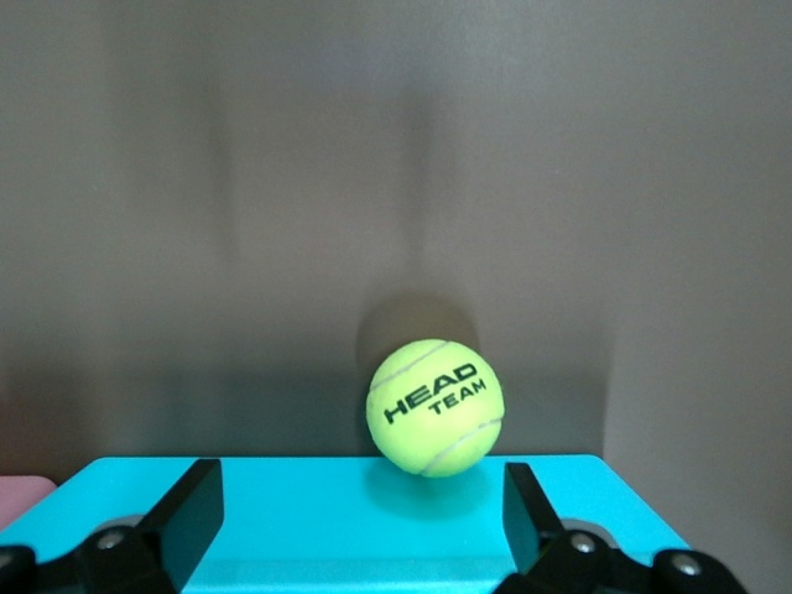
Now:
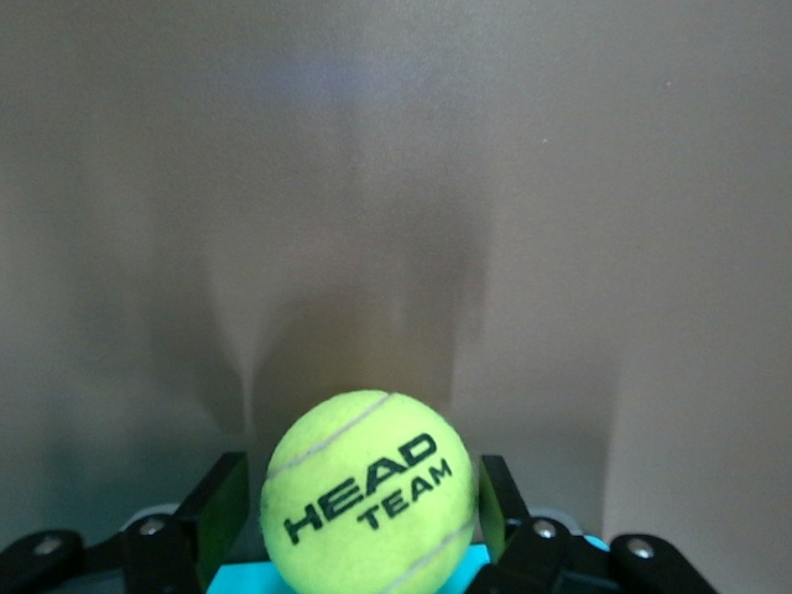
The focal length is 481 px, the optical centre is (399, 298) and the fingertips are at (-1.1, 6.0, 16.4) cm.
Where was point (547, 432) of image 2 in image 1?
[560, 375]
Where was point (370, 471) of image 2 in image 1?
[436, 382]
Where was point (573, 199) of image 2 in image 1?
[578, 211]
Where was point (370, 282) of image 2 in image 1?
[433, 271]
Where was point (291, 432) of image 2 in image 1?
[386, 362]
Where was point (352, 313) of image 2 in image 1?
[420, 292]
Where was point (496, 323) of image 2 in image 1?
[521, 298]
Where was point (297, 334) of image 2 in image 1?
[385, 306]
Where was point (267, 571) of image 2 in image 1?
[364, 460]
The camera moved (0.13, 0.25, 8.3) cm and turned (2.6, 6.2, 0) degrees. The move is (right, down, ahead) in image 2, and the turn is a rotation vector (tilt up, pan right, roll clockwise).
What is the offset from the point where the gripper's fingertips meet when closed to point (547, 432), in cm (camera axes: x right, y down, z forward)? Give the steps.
Match in image 1: (560, 375)
Lens distortion: small
Corrected for the turn = (560, 375) rotated by (-2.6, -6.2, 0) degrees = (505, 395)
Disparity in x = 505 - 547 = -42 px
Pixels from centre = 505 - 399 = 106 px
Depth = (focal length * move right - pixels from centre * move ahead) / disparity = (481 * 0.13 - 106 * 8.3) / (-42) = (62.53 - 879.8) / (-42) = -817.27 / (-42) = 19.5 cm
Right of the camera = (x - centre x) * depth / focal length = (547 - 399) * 19.5 / 481 = 6.0 cm
Down from the camera = (y - centre y) * depth / focal length = (432 - 298) * 19.5 / 481 = 5.4 cm
Offset = (right, down, depth) - fingertips = (6.0, 5.4, 19.5) - (-1.1, 6.0, 16.4) = (7.1, -0.6, 3.1) cm
Between the fingers? no
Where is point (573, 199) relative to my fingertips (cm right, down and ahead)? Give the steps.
Match in image 1: (578, 211)
Lens distortion: small
Corrected for the turn = (578, 211) rotated by (-2.6, -6.2, 0) degrees = (520, 236)
Disparity in x = 520 - 573 = -53 px
Pixels from centre = 520 - 399 = 121 px
Depth = (focal length * move right - pixels from centre * move ahead) / disparity = (481 * 0.13 - 121 * 8.3) / (-53) = (62.53 - 1004.3) / (-53) = -941.77 / (-53) = 17.8 cm
Right of the camera = (x - centre x) * depth / focal length = (573 - 399) * 17.8 / 481 = 6.4 cm
Down from the camera = (y - centre y) * depth / focal length = (199 - 298) * 17.8 / 481 = -3.7 cm
Offset = (right, down, depth) - fingertips = (6.4, -3.7, 17.8) - (-1.1, 6.0, 16.4) = (7.5, -9.7, 1.4) cm
Between the fingers? no
